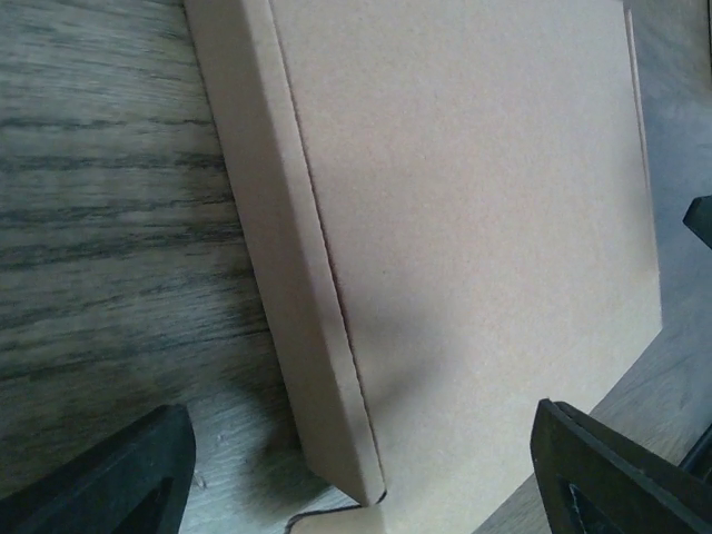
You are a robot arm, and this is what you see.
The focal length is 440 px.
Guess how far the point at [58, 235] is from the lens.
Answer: ~3.6 inches.
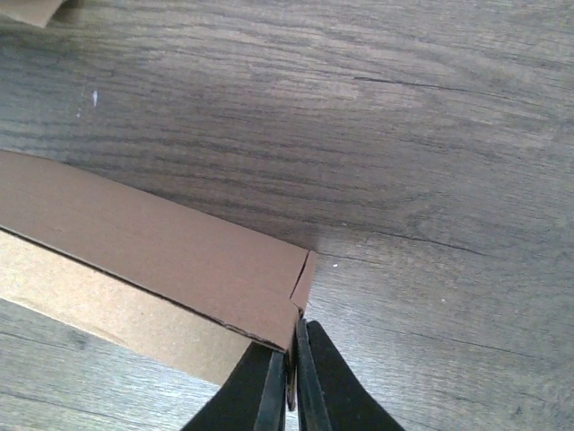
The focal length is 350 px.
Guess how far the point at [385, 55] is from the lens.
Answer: ~9.5 inches.
